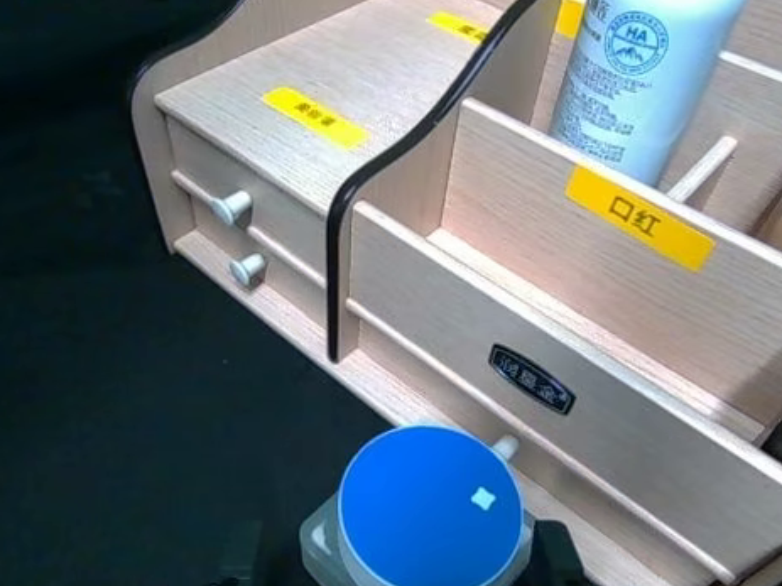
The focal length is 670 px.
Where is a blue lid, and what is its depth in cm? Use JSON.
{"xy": [429, 500], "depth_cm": 19.3}
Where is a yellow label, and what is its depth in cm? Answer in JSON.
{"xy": [613, 203], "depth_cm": 21.6}
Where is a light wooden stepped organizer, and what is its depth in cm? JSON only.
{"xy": [350, 161], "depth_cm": 24.9}
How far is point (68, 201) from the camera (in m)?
0.349
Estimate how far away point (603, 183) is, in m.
0.214
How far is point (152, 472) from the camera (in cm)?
25.3
